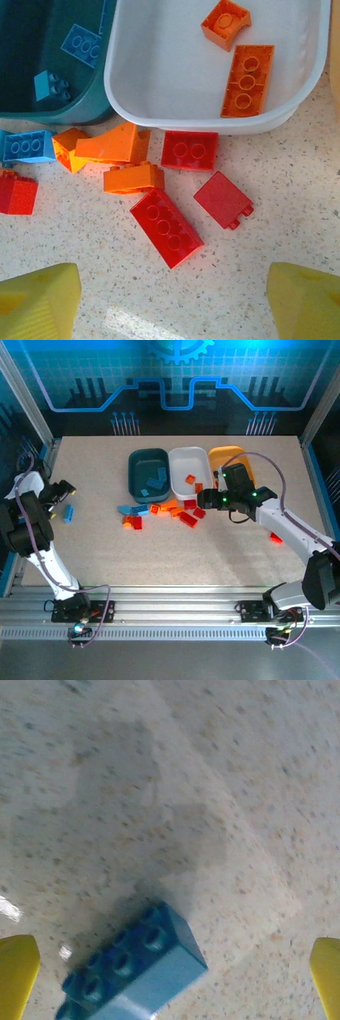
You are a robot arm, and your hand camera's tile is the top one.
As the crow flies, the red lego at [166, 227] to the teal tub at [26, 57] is 27 centimetres.
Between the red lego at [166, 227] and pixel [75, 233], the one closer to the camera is the red lego at [166, 227].
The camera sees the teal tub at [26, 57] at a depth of 33 centimetres.
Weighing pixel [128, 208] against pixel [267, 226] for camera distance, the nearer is pixel [267, 226].
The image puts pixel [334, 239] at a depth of 21 centimetres.
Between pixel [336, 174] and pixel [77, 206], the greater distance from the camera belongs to pixel [77, 206].
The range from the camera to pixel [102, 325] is 27 centimetres.
